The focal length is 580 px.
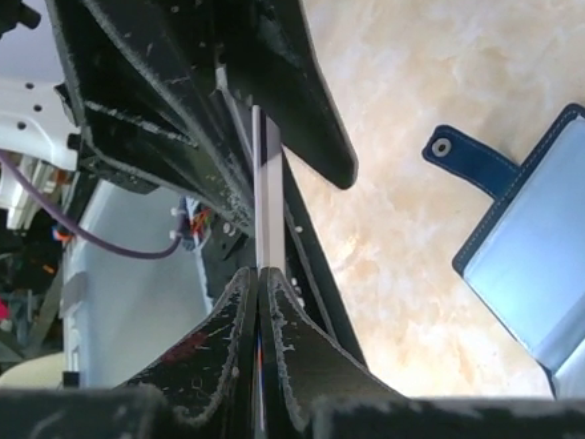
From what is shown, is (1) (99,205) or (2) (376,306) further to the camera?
(1) (99,205)

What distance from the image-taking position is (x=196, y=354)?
8.8 cm

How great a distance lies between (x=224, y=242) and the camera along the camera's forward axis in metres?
0.539

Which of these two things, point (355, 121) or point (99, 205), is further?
point (99, 205)

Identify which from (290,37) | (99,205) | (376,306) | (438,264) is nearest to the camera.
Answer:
(290,37)

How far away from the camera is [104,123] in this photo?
205 mm

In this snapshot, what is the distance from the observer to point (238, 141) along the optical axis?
0.590 feet

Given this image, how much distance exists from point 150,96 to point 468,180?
0.186m

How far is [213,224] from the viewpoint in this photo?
1.842 ft

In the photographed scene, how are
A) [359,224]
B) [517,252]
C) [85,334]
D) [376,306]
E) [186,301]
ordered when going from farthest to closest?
[85,334], [186,301], [359,224], [376,306], [517,252]

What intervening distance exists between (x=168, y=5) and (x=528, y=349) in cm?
21.0

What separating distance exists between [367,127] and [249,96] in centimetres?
21.2

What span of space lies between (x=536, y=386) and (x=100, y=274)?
0.735 metres

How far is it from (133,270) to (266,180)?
632 millimetres

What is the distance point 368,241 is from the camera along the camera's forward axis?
38.6 cm

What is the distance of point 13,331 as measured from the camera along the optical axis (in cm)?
350.6

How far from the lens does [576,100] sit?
0.912 ft

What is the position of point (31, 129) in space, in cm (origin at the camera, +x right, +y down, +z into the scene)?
(-21.5, -7.4, 46.2)

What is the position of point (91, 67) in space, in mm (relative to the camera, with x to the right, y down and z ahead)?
(-68, -52, 191)

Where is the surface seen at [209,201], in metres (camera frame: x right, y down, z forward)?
(-0.029, -0.006, 0.199)

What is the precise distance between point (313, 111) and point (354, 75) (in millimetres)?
257

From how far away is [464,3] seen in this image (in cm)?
34.9
